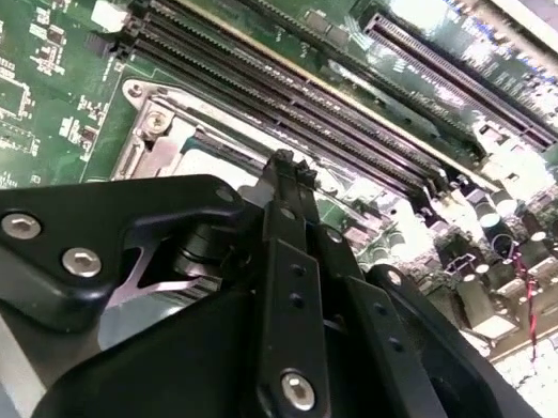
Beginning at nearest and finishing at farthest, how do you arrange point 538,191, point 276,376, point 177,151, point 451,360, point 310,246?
1. point 276,376
2. point 451,360
3. point 310,246
4. point 177,151
5. point 538,191

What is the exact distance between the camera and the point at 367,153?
17.6 centimetres

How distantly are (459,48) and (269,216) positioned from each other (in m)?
0.10

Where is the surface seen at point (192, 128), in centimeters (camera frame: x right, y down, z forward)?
(-3.4, -3.1, 16.4)

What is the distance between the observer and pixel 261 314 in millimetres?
75

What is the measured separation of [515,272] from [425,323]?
132 millimetres

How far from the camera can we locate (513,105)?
159 mm

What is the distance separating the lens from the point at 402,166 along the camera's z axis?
18.0 centimetres

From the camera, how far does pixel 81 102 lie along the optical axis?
0.538 feet

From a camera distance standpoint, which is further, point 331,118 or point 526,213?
point 526,213

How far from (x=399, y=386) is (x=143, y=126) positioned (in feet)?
0.44

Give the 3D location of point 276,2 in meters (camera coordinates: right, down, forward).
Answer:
(-0.001, -0.069, 0.141)

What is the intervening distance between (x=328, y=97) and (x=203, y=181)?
0.07m

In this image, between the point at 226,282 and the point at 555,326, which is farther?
the point at 555,326

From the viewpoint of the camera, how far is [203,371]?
6.6 cm

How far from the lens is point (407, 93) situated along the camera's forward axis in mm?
163

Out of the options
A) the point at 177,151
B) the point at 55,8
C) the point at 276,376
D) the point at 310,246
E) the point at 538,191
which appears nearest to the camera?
the point at 276,376

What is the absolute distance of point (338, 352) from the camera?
0.09 metres

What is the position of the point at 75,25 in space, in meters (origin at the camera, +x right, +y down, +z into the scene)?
(-0.072, -0.065, 0.145)

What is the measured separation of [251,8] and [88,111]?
7.9 centimetres

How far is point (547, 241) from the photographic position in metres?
0.21

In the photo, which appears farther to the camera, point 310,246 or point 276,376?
point 310,246
